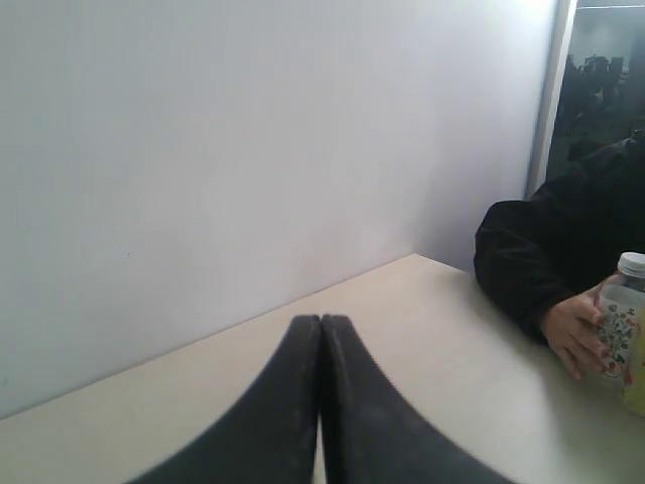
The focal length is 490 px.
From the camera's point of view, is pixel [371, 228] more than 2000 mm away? no
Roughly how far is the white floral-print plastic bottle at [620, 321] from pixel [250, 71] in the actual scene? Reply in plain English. My estimate is 549 mm.
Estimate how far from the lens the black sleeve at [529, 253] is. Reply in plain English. It's 815 mm away.
